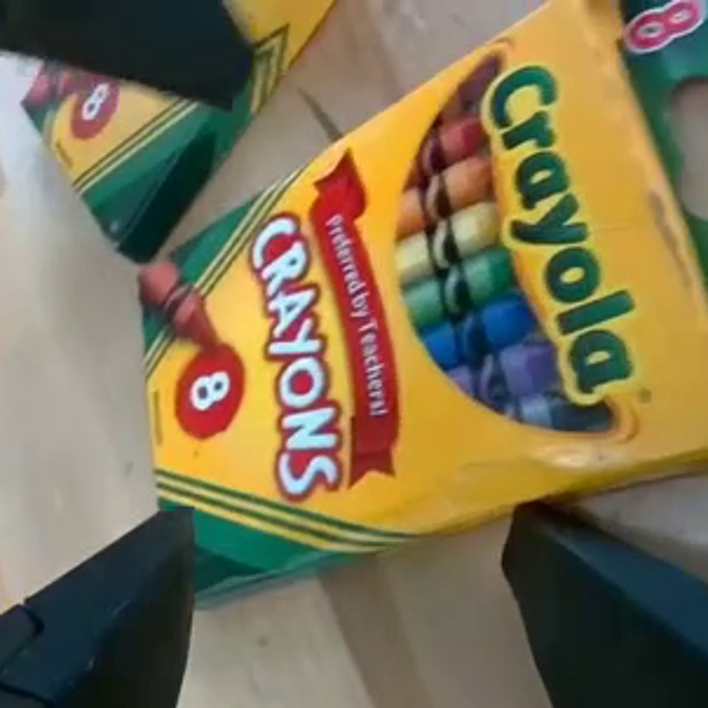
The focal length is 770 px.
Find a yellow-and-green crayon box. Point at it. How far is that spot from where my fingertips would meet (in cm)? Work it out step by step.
Where the fingertips would meet: at (377, 549), depth ≈ 10.9 cm
Yellow-and-green crayon box: at (439, 352), depth ≈ 10.2 cm
Forward = object depth - fingertip depth = 10.2 - 10.9 = -0.7 cm
Right of the fingertips ≈ 0.8 cm
Down from the fingertips ≈ -2.7 cm
Straight-line distance = √(forward² + right² + down²) = √((-0.7)² + 0.8² + (-2.7)²) = 2.9 cm
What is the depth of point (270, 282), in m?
0.122
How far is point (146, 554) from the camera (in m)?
0.086
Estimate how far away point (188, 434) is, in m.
0.127
